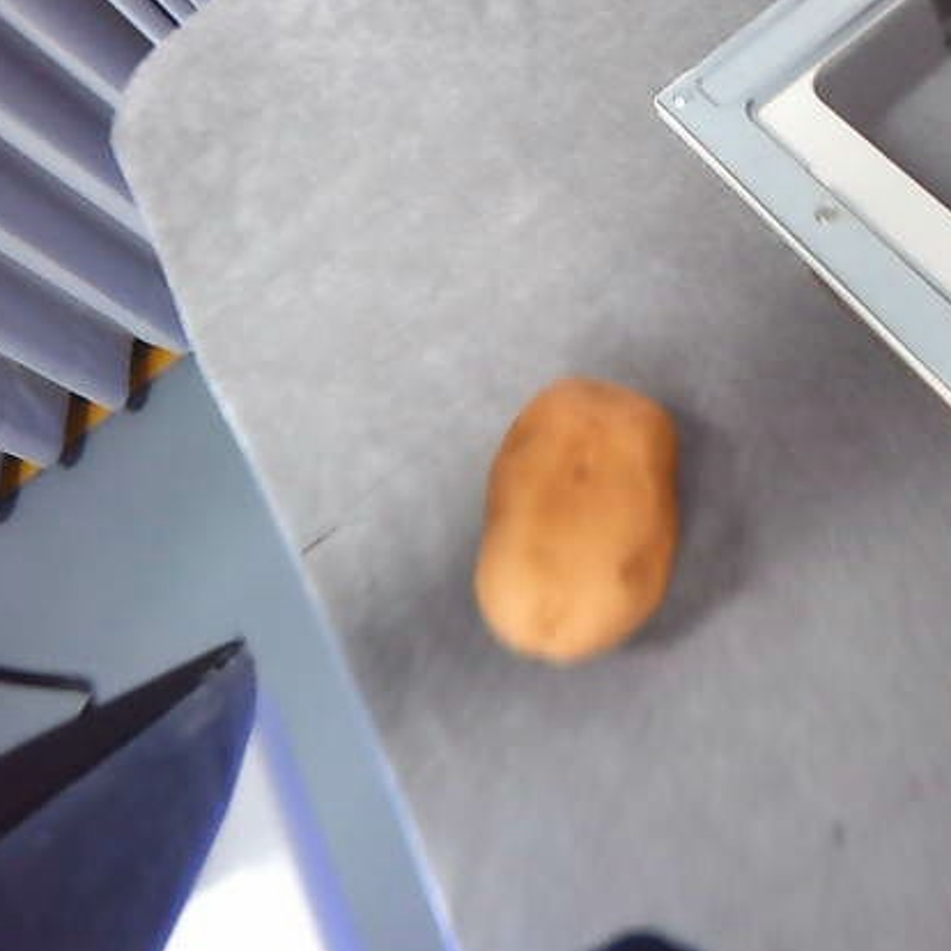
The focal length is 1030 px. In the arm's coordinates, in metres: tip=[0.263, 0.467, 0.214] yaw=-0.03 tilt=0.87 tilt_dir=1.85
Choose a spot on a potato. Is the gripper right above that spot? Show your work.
Potato: pixel (577, 550)
Where the gripper would land: (847, 832)
Error right in the image ≈ -0.064 m
Error up in the image ≈ 0.075 m
Image right, in the arm's axes = (cos(yaw), sin(yaw)) = (cos(-0.03), sin(-0.03)) = (1.000, -0.030)
Image up, in the arm's axes = (-sin(yaw), cos(yaw)) = (0.030, 1.000)
Move = error right · image right + error up · image up = -0.064 · (1.000, -0.030) + 0.075 · (0.030, 1.000) = (-0.062, 0.077) m
New position = tip + move = (0.263, 0.467) + (-0.062, 0.077) = (0.201, 0.544) m
Length of the move = √((-0.062)² + 0.077²) = 0.099 m
Lined up (within 0.02 m)? 0.099 ≥ 0.02, so no
